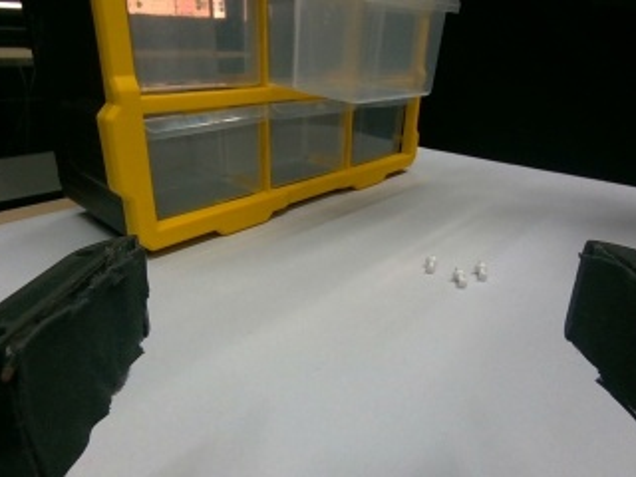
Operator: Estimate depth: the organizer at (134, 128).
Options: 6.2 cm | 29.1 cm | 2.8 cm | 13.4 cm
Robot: 29.1 cm
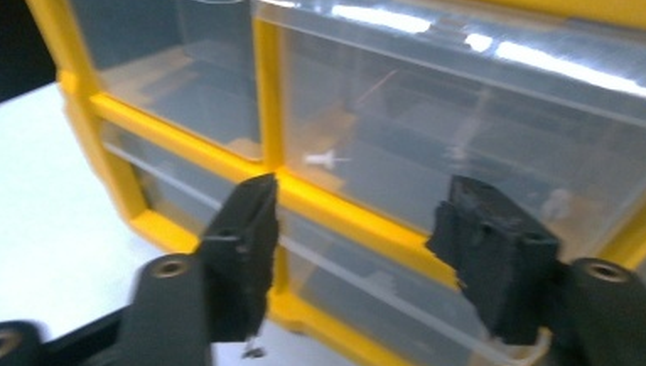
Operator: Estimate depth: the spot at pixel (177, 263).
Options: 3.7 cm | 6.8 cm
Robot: 6.8 cm
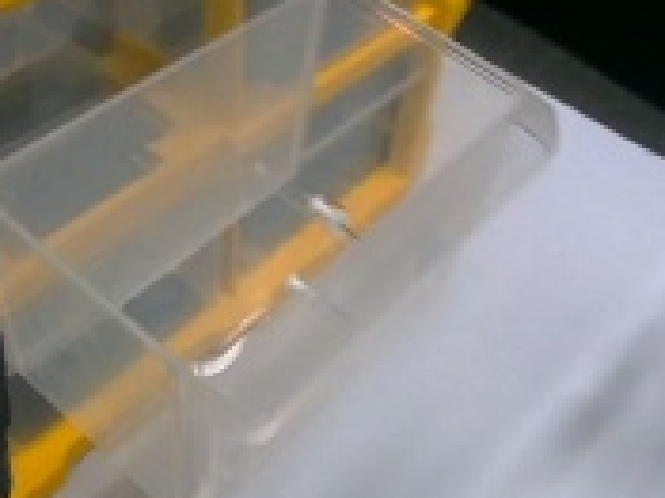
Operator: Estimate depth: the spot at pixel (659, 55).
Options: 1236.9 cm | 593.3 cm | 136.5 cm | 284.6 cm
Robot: 136.5 cm
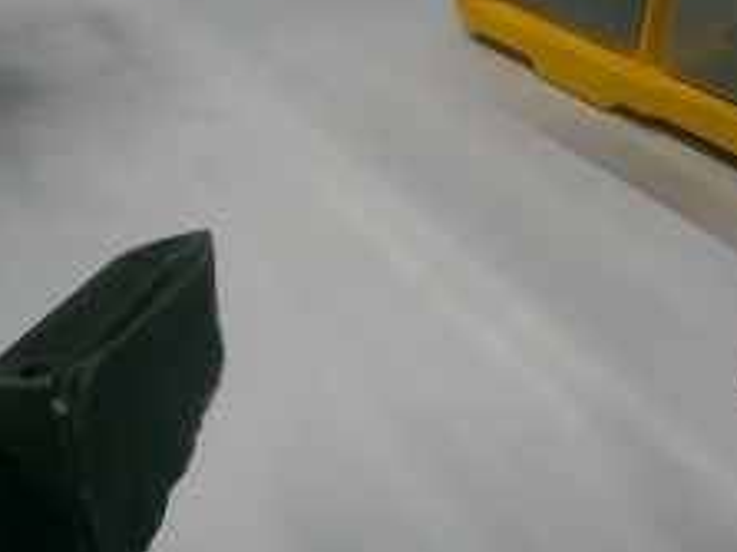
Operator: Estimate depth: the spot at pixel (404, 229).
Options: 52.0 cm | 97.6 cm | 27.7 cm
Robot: 27.7 cm
